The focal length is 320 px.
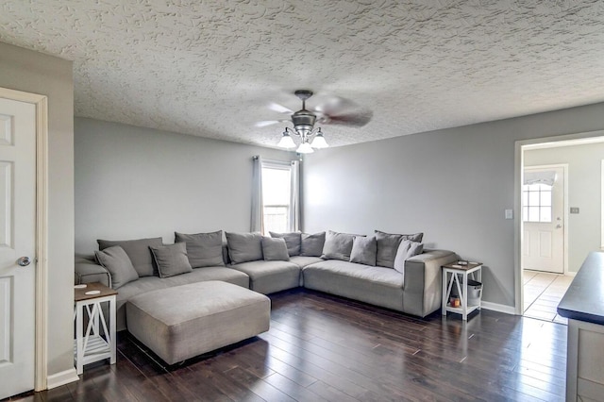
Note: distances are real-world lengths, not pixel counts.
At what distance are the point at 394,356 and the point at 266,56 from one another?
2.75 m

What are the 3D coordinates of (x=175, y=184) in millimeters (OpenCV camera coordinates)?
(-1918, -250, 4863)

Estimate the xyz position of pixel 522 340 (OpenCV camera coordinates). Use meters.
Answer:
(2.21, 1.40, 3.23)

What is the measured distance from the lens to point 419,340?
3.27 metres

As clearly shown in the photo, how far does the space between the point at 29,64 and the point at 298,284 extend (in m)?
4.09

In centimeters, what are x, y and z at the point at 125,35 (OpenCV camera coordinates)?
(-113, -106, 206)

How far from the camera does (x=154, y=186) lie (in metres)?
4.65

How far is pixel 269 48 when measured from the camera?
224 cm

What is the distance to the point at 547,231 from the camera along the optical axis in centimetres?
614

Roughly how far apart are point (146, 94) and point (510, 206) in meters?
4.38

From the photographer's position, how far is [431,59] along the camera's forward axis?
2389 millimetres

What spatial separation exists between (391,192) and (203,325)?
141 inches

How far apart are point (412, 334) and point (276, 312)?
1.65 m

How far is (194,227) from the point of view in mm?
5098

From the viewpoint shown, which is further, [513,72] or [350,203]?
[350,203]

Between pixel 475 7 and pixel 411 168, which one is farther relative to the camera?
pixel 411 168

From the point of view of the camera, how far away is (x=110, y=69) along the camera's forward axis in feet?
8.54

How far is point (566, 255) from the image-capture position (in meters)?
5.91

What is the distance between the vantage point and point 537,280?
220 inches

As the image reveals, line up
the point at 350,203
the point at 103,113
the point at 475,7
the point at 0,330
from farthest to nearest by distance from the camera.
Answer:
the point at 350,203
the point at 103,113
the point at 0,330
the point at 475,7

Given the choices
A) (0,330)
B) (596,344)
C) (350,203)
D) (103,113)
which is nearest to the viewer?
(596,344)

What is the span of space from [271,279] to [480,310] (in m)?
2.81

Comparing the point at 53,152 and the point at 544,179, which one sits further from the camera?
the point at 544,179
